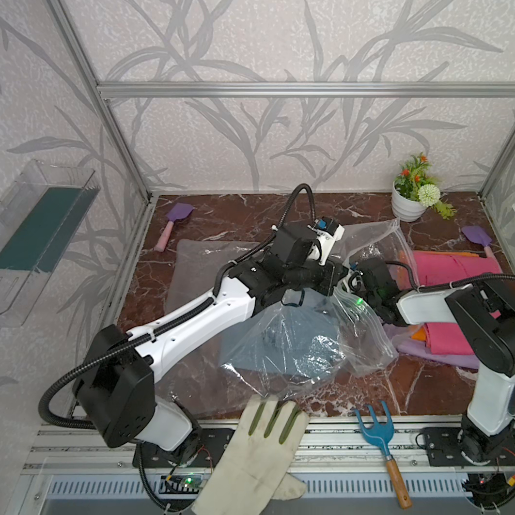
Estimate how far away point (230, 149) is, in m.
1.14
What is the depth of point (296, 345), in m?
0.80
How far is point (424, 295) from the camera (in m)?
0.66
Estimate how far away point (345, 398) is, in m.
0.82
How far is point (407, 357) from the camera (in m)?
0.88
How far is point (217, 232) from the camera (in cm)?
113.5
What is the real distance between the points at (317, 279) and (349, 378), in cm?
31.9
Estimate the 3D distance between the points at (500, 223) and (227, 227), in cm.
91.3
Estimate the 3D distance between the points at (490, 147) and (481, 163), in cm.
6.7
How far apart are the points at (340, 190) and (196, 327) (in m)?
0.88
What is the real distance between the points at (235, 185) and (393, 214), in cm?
54.9
